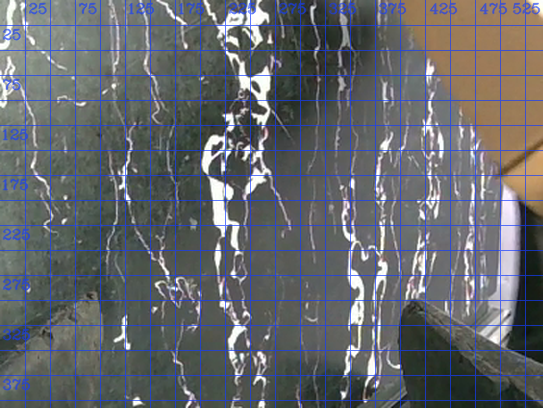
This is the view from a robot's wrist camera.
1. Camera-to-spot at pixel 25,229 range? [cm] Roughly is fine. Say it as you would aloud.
twenty-two centimetres
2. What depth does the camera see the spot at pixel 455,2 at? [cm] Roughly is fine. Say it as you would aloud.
thirty-two centimetres
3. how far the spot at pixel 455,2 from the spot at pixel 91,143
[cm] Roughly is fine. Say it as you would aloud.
twenty centimetres
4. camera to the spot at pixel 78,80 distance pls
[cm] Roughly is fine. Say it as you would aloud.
twenty-four centimetres
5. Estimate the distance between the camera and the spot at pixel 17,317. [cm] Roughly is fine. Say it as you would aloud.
twenty-two centimetres
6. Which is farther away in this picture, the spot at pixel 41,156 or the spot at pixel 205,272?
the spot at pixel 205,272
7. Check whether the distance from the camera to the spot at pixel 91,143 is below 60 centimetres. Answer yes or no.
yes
